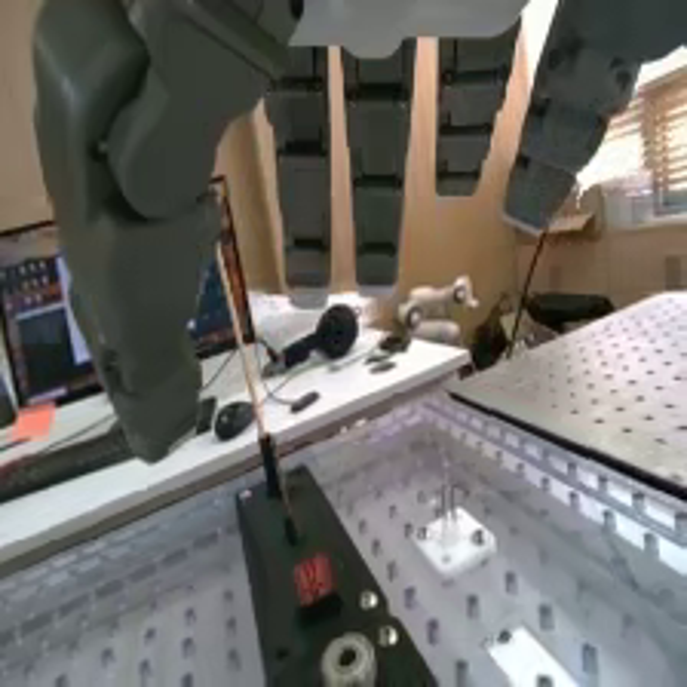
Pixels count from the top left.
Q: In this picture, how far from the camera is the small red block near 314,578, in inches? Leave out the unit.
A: 9.1
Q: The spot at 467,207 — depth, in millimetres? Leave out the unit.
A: 3192
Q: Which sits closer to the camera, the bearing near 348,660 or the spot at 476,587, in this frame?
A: bearing near 348,660
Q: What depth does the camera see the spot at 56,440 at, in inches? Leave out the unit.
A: 40.7
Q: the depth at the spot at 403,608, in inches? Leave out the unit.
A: 9.0
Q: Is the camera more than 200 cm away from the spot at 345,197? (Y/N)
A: Y
